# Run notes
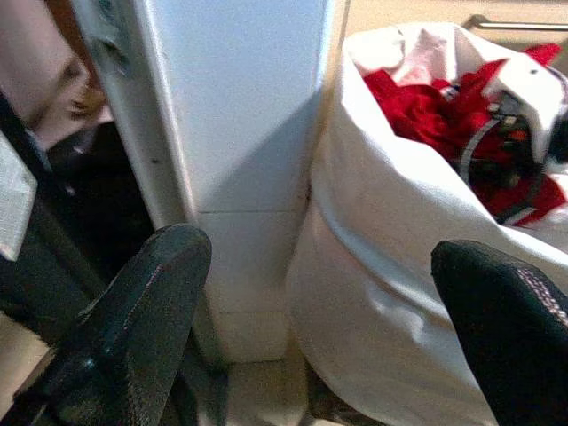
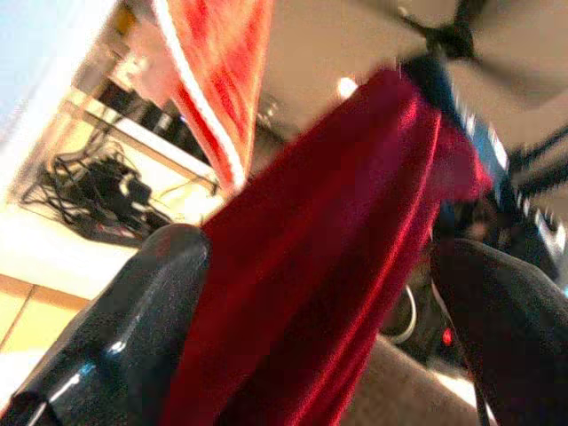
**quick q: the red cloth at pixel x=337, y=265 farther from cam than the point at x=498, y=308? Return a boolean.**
True

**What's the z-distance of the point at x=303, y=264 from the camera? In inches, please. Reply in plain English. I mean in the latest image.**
Around 4.6 inches.

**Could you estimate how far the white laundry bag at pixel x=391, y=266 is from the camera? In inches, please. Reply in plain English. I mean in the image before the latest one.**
Close to 10.9 inches.

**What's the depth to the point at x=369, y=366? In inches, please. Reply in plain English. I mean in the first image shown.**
Looks like 14.1 inches.

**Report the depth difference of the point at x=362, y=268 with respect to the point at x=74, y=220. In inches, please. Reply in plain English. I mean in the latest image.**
Roughly -22.7 inches.

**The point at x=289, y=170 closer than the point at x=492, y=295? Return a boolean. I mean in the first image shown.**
False

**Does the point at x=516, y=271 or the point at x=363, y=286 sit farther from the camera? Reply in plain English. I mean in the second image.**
the point at x=363, y=286

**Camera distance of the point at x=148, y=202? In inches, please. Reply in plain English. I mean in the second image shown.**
34.4 inches or so.

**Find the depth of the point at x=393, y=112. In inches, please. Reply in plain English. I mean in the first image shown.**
About 13.9 inches.

